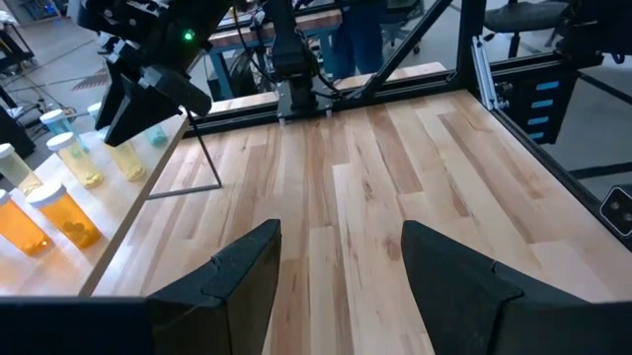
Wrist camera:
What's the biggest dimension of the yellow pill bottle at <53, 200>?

63 millimeters

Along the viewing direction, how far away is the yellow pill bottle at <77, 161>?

353 millimeters

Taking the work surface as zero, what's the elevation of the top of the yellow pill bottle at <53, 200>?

205 millimeters

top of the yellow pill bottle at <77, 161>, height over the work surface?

206 millimeters

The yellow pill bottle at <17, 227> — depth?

280 millimeters

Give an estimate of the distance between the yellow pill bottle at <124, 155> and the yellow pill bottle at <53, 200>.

138 millimeters

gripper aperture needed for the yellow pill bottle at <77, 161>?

25 millimeters

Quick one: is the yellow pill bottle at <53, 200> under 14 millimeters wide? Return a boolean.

false

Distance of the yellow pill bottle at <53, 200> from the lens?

256 millimeters

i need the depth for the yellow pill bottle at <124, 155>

384 millimeters

